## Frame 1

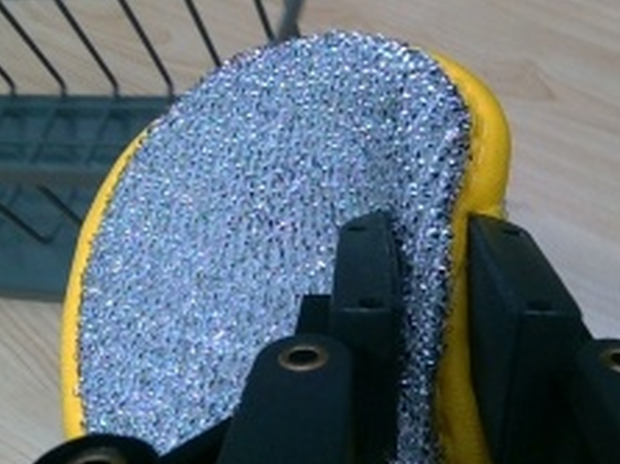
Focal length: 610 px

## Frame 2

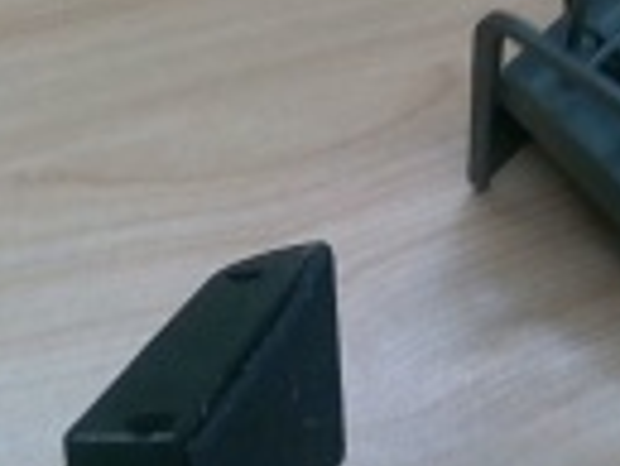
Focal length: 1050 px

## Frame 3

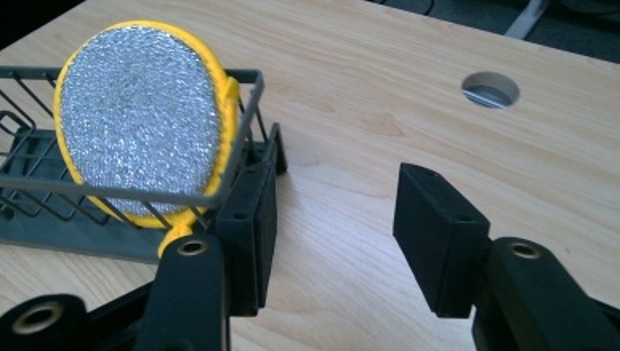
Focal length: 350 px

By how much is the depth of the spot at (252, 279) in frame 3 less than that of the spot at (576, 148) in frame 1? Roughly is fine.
189 mm.
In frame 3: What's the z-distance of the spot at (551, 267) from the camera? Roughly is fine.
~63 mm.
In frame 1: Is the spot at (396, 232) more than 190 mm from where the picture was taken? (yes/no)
No.
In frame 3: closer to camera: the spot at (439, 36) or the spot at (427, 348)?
The spot at (427, 348).
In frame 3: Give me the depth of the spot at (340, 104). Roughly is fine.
~327 mm.
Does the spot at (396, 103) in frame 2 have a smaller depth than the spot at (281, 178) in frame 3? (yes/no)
Yes.
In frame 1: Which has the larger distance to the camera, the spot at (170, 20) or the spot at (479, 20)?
The spot at (170, 20).
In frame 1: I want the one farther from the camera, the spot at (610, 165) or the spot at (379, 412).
The spot at (610, 165).
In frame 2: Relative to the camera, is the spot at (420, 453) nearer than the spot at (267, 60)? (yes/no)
Yes.
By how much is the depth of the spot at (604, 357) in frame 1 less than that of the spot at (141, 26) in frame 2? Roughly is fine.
196 mm.
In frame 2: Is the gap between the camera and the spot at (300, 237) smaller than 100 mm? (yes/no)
No.
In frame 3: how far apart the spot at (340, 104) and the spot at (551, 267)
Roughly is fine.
~277 mm.
